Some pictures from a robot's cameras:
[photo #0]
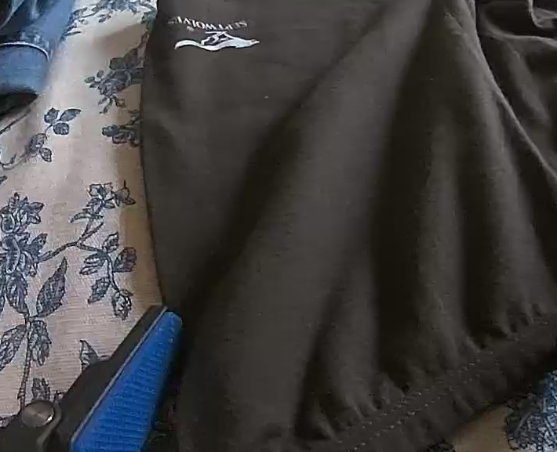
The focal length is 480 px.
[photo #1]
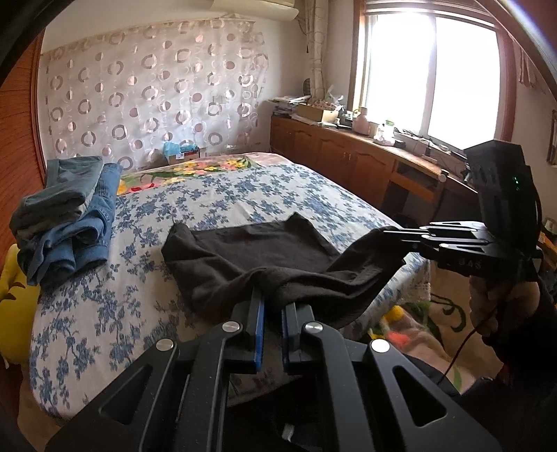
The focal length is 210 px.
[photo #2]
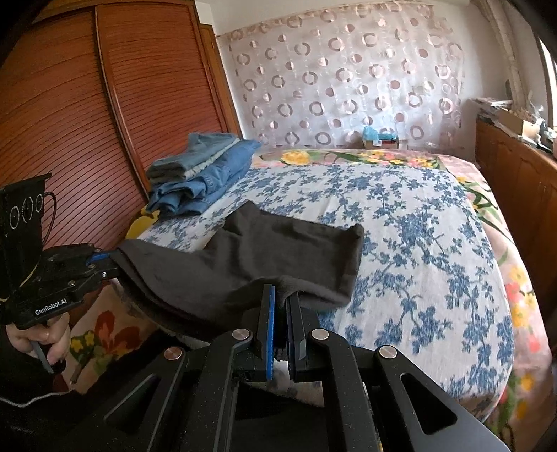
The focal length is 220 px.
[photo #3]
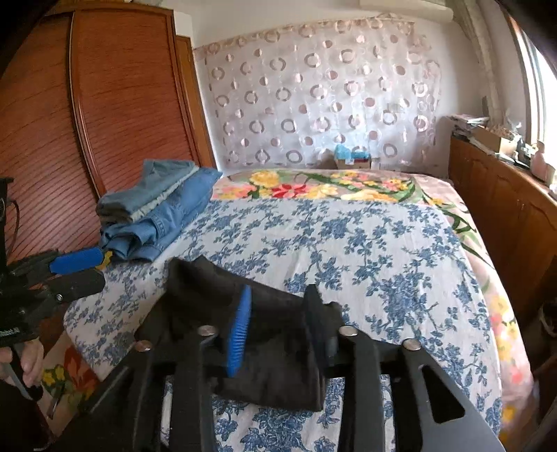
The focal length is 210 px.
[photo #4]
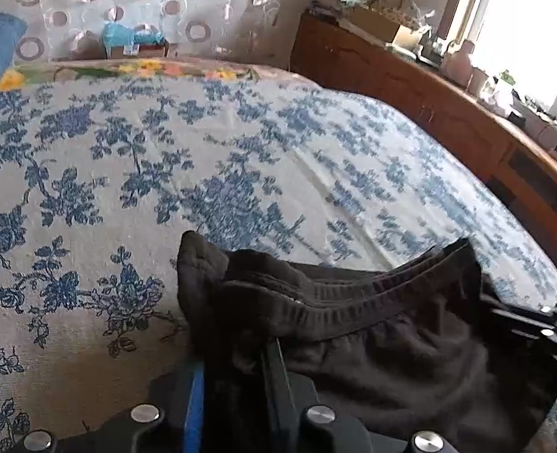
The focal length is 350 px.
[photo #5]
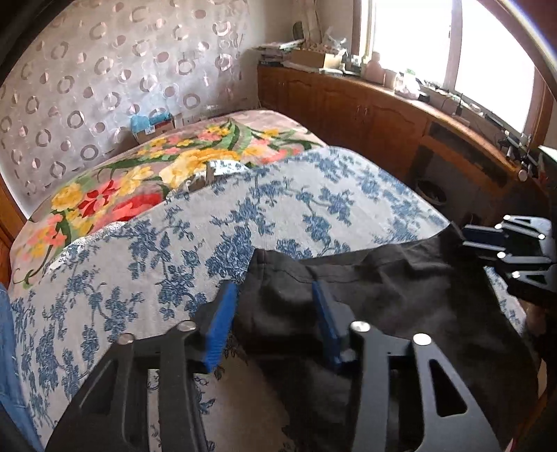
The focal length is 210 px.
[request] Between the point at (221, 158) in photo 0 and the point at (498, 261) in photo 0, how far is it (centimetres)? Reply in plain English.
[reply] The point at (498, 261) in photo 0 and the point at (221, 158) in photo 0 sit about 9.3 centimeters from each other.
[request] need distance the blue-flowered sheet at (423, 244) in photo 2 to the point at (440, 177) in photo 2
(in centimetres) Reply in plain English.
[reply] The 3D distance between the blue-flowered sheet at (423, 244) in photo 2 and the point at (440, 177) in photo 2 comes to 26.1 centimeters.
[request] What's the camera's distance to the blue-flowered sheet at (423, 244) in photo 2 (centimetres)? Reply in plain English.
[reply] In camera coordinates, the blue-flowered sheet at (423, 244) in photo 2 has a depth of 27.2 centimeters.
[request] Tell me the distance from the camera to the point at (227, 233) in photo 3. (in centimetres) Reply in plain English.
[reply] The estimated depth of the point at (227, 233) in photo 3 from the camera is 42.0 centimeters.
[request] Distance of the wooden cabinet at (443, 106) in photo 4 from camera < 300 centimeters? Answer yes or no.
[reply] Yes.
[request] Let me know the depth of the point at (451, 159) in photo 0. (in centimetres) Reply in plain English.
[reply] From the lens, the point at (451, 159) in photo 0 is about 13.9 centimeters away.
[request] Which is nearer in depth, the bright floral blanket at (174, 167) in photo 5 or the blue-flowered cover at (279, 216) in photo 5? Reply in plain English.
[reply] Of the blue-flowered cover at (279, 216) in photo 5 and the bright floral blanket at (174, 167) in photo 5, the one nearer the lens is the blue-flowered cover.
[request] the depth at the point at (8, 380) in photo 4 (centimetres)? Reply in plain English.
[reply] Looking through the camera, the point at (8, 380) in photo 4 is about 9.8 centimeters away.
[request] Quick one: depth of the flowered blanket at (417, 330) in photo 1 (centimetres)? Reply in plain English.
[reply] From the lens, the flowered blanket at (417, 330) in photo 1 is about 46.3 centimeters away.
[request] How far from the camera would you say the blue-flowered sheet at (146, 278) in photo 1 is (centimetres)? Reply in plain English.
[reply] In camera coordinates, the blue-flowered sheet at (146, 278) in photo 1 has a depth of 24.6 centimeters.
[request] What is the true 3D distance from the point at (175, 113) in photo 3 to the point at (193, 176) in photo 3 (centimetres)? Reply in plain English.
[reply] The distance from the point at (175, 113) in photo 3 to the point at (193, 176) in photo 3 is 90.9 centimeters.
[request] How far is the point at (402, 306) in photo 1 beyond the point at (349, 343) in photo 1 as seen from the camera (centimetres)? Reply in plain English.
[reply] The difference in camera distance, the point at (402, 306) in photo 1 minus the point at (349, 343) in photo 1, is 47.5 centimeters.
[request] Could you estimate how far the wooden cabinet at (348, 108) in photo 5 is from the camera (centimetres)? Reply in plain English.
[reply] From where the picture was taken, the wooden cabinet at (348, 108) in photo 5 is about 110.4 centimeters away.
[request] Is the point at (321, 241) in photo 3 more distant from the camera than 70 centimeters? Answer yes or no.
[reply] No.
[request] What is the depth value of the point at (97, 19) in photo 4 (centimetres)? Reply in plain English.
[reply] The distance from the camera to the point at (97, 19) in photo 4 comes out to 144.2 centimeters.
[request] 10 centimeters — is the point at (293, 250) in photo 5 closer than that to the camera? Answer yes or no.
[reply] No.
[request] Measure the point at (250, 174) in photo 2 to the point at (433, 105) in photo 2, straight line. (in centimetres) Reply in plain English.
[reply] The 3D distance between the point at (250, 174) in photo 2 and the point at (433, 105) in photo 2 comes to 186.3 centimeters.
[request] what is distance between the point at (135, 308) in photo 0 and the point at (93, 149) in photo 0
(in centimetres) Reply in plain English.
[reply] The segment joining the point at (135, 308) in photo 0 and the point at (93, 149) in photo 0 has a length of 7.5 centimeters.
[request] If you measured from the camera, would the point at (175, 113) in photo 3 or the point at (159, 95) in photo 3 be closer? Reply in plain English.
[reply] The point at (175, 113) in photo 3 and the point at (159, 95) in photo 3 differ in depth, and the closer of them is the point at (159, 95) in photo 3.
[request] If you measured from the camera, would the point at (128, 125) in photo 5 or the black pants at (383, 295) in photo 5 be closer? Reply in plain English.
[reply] Of the point at (128, 125) in photo 5 and the black pants at (383, 295) in photo 5, the camera is closer to the black pants at (383, 295) in photo 5.
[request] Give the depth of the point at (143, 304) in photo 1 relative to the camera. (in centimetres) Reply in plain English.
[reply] The camera sees the point at (143, 304) in photo 1 at a depth of 21.4 centimeters.
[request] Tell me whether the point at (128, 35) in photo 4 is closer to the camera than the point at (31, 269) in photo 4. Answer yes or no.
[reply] No.
